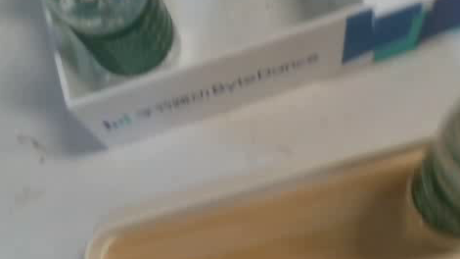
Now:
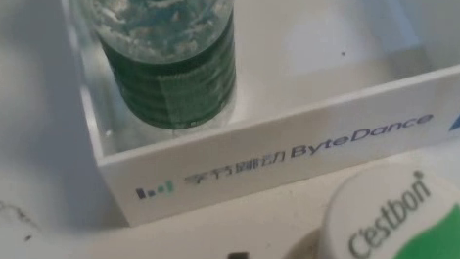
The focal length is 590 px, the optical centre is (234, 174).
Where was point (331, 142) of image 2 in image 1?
[242, 80]
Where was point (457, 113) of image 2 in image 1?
[339, 51]
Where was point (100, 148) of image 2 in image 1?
[68, 95]
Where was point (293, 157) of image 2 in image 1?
[215, 93]
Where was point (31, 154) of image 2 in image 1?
[38, 99]
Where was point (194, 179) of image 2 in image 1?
[144, 112]
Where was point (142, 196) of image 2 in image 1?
[108, 126]
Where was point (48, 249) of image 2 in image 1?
[53, 167]
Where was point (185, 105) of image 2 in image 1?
[132, 60]
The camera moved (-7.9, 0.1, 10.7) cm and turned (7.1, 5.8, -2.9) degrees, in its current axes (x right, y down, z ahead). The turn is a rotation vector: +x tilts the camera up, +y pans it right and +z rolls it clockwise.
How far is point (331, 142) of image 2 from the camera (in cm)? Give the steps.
Same point in image 1: (242, 80)
Lens distortion: small
Without the rotation = (242, 80) rotated by (-7.1, -5.8, 2.9) degrees = (185, 153)
Shift in x = 185 − 331 = -146 px
Pixels from centre = 185 − 234 = -49 px
Depth = (focal length × move right − pixels from centre × move ahead) / shift = (590 × (-7.9) − (-49) × 10.7) / (-146) = (-4661 − (-524.3)) / (-146) = -4136.7 / (-146) = 28.3 cm
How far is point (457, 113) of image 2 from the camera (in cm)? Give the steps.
Same point in image 1: (339, 51)
Lens distortion: small
Without the rotation = (339, 51) rotated by (-7.1, -5.8, 2.9) degrees = (281, 131)
Shift in x = 281 − 457 = -176 px
Pixels from centre = 281 − 234 = 47 px
Depth = (focal length × move right − pixels from centre × move ahead) / shift = (590 × (-7.9) − 47 × 10.7) / (-176) = (-4661 − 502.9) / (-176) = -5163.9 / (-176) = 29.3 cm
